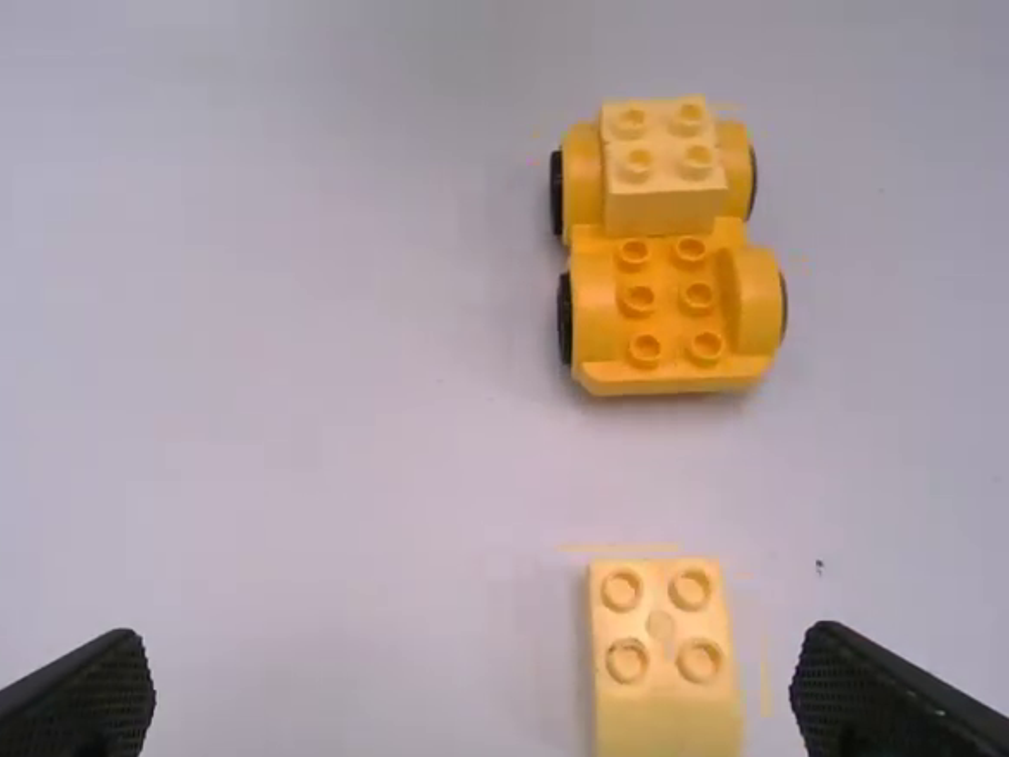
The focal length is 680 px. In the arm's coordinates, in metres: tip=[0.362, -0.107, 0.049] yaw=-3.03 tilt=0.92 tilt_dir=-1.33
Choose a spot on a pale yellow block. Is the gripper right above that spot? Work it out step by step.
Pale yellow block: pixel (666, 181)
Where the gripper would land: (532, 701)
Gap right in the picture ~ 0.047 m
Gap up in the picture ~ 0.131 m
Picture right, in the arm's axes = (cos(yaw), sin(yaw)) = (cos(-3.03), sin(-3.03)) = (-0.994, -0.111)
Picture up, in the arm's axes = (-sin(yaw), cos(yaw)) = (0.111, -0.994)
Move = gap right * picture right + gap up * picture up = 0.047 * (-0.994, -0.111) + 0.131 * (0.111, -0.994) = (-0.032, -0.135) m
Target = tip + move = (0.362, -0.107) + (-0.032, -0.135) = (0.330, -0.242) m
Distance to move = sqrt((-0.032)**2 + (-0.135)**2) = 0.139 m
Lined up (within 0.02 m)? 0.139 >= 0.02, so no
